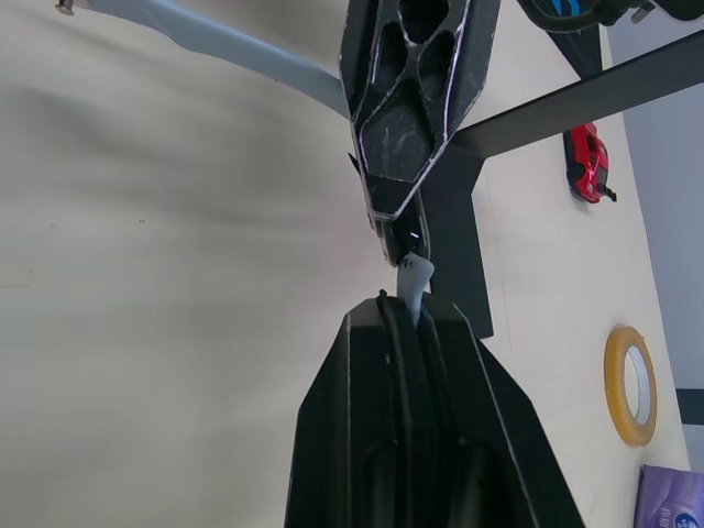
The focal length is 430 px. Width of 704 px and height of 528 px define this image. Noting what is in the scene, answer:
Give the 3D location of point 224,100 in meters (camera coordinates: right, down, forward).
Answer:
(-0.050, -0.062, 0.168)

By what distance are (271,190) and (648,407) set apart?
0.463 metres

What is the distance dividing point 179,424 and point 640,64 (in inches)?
8.53

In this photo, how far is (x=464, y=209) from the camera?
0.277 metres

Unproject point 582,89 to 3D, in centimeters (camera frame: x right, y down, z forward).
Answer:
(10.3, -7.6, 19.2)

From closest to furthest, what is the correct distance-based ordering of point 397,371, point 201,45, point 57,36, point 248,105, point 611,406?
1. point 397,371
2. point 201,45
3. point 57,36
4. point 248,105
5. point 611,406

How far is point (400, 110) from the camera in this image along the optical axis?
77mm

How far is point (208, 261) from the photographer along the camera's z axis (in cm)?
15.2

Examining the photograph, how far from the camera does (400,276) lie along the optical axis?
0.081 m

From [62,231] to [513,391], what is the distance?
0.410 feet

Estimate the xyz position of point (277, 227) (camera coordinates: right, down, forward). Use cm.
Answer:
(-3.0, -1.3, 17.5)

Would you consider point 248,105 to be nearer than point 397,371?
No

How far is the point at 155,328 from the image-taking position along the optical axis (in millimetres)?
135

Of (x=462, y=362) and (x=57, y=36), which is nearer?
(x=462, y=362)

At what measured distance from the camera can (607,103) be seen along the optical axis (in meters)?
0.198

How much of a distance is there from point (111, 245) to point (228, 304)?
42 millimetres

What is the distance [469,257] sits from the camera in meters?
0.272

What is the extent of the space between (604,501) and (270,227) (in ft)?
1.195

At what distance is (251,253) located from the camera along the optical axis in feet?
0.539

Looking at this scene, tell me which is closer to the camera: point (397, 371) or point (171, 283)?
point (397, 371)

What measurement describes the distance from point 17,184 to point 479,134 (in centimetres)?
21.5

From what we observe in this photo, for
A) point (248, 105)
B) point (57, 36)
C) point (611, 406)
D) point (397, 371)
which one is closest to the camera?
point (397, 371)

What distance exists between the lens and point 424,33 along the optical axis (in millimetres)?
76
